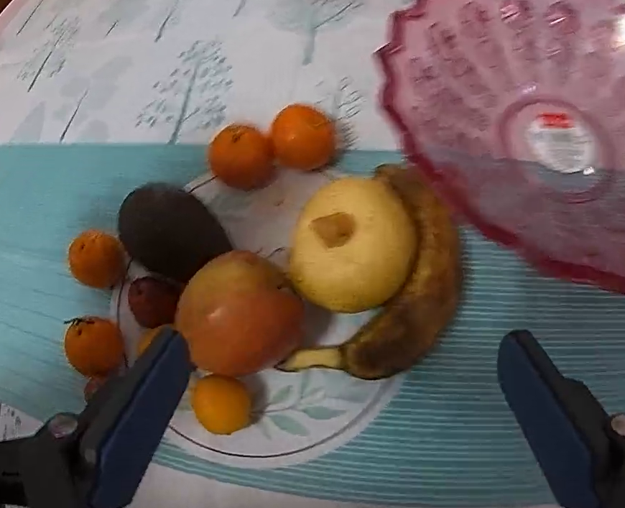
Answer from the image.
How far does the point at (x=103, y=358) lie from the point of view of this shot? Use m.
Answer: 0.243 meters
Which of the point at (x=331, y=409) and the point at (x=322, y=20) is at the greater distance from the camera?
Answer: the point at (x=322, y=20)
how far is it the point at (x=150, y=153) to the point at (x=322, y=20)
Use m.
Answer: 0.199 meters
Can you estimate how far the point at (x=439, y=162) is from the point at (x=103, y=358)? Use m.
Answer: 0.228 meters
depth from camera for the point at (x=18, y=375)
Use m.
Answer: 0.271 meters
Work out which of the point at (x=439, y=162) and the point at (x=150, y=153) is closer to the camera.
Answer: the point at (x=439, y=162)
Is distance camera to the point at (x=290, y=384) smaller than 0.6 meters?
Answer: yes
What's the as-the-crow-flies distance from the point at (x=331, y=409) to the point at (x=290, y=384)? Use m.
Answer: 0.028 meters
